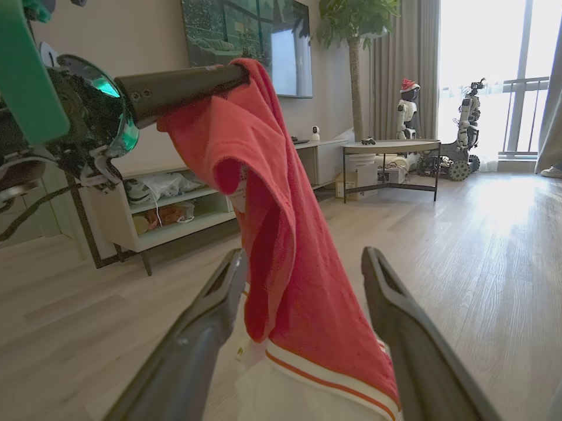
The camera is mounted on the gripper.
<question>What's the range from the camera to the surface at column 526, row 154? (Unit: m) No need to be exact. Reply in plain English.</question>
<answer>The distance between the lens and the surface at column 526, row 154 is 2.91 m.</answer>
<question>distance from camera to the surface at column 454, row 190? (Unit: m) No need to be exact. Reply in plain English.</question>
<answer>Looking through the camera, the surface at column 454, row 190 is about 2.47 m away.</answer>
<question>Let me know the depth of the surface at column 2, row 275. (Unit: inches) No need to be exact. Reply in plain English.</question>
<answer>The depth of the surface at column 2, row 275 is 63 in.</answer>
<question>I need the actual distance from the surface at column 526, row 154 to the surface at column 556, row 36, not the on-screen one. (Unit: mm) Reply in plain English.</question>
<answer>A string stretched from the surface at column 526, row 154 to the surface at column 556, row 36 would measure 1163 mm.</answer>
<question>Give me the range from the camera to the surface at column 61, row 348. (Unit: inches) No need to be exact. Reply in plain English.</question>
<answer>The z-distance from the camera to the surface at column 61, row 348 is 38 in.</answer>
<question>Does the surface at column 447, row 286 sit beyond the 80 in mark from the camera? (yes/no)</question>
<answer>No</answer>
